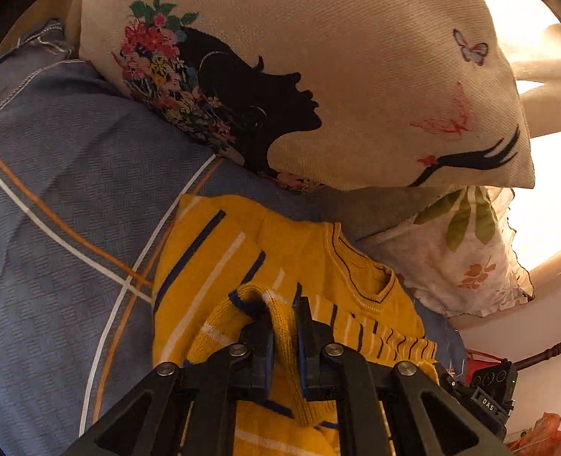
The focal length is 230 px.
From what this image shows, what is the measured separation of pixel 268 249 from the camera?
7.41 inches

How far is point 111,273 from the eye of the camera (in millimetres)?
112

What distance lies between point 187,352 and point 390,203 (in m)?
0.289

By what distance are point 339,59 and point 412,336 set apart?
1.139ft

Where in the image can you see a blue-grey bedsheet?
[61, 215]

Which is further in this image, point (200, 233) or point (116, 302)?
point (200, 233)

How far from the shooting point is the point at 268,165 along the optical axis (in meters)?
0.192

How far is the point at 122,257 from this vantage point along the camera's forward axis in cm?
12.0

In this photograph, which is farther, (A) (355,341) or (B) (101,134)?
(A) (355,341)

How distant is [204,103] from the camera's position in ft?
0.428

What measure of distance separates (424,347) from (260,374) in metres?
0.336

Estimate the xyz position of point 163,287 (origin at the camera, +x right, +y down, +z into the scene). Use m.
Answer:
(-0.066, 0.033, 0.116)

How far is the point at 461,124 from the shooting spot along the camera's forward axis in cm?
9.1

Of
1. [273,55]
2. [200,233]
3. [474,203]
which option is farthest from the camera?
[474,203]

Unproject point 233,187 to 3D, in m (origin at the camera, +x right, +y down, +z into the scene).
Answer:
(-0.040, -0.035, 0.197)

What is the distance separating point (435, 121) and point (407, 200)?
0.634 feet

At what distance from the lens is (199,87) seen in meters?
0.118

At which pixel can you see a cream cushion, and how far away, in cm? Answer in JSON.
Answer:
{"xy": [365, 82], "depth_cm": 9.2}

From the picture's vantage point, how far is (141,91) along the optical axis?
5.24 inches

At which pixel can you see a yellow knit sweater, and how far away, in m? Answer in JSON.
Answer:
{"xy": [316, 253], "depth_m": 0.226}
